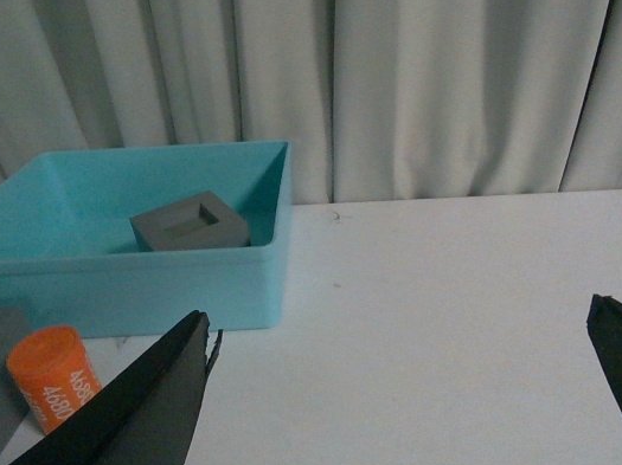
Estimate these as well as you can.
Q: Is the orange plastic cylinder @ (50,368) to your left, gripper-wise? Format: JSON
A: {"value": true}
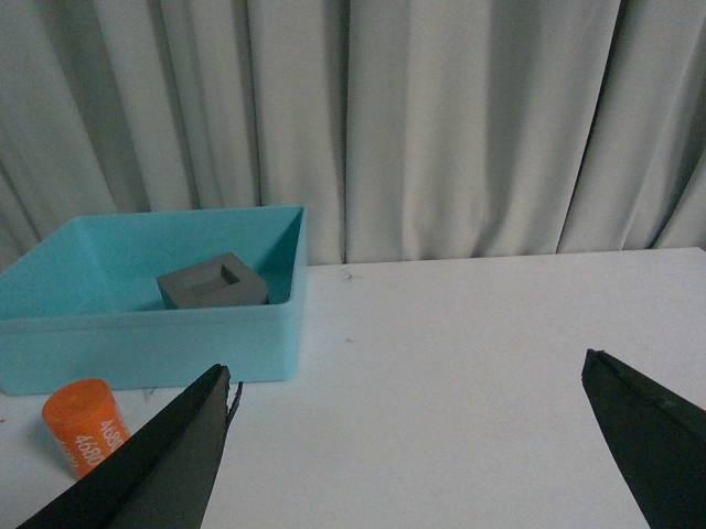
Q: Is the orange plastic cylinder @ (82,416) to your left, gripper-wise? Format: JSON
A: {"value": true}
